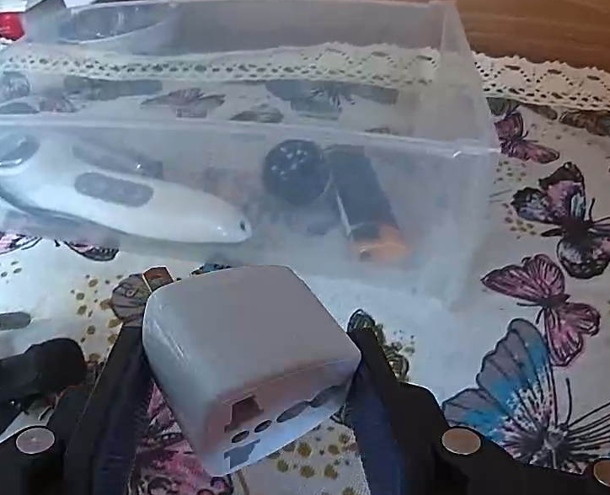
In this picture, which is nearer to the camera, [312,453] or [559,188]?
[312,453]

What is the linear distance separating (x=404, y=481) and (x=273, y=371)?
0.100 feet

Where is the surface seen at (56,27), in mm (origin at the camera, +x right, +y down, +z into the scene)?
(-163, -146, 295)

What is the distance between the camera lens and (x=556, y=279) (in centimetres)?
21.3

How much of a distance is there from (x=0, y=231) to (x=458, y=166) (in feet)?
0.74

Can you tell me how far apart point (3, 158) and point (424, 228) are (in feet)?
0.59

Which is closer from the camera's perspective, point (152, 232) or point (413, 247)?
point (413, 247)

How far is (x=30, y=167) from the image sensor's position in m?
0.20

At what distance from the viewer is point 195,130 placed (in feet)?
0.57

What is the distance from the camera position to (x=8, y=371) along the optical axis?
0.16 metres

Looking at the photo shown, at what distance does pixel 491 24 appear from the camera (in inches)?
15.17

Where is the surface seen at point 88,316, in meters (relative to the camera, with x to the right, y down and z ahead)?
(-0.088, 0.030, 0.201)

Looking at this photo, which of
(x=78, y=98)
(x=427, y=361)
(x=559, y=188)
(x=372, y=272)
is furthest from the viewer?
(x=78, y=98)

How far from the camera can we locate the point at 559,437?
0.16m

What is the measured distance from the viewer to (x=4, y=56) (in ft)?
0.82

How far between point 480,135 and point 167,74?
264mm

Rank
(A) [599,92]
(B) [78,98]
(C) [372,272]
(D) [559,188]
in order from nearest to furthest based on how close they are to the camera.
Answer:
(C) [372,272] → (D) [559,188] → (A) [599,92] → (B) [78,98]

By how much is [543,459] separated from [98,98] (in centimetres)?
35.1

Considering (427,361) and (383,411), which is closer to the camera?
(383,411)

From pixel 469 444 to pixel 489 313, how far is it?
0.436 feet

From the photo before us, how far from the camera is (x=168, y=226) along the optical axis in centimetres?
21.7

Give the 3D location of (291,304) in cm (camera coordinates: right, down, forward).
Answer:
(-0.3, 1.1, 10.4)

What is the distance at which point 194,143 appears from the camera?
178 millimetres
